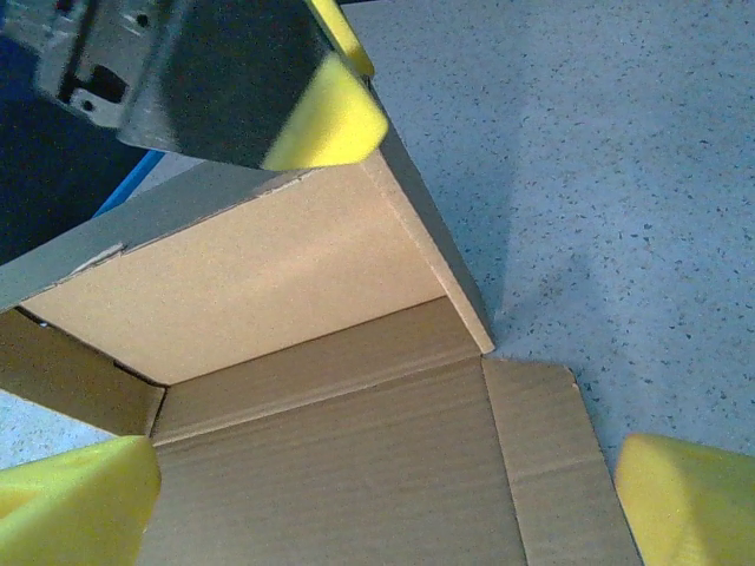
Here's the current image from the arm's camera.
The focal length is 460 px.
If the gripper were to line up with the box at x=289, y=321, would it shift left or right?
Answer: left
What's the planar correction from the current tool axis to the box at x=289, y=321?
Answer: 64 mm to the left and 90 mm down
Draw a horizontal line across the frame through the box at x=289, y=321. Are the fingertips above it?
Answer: no
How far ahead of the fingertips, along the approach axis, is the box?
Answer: about 208 mm
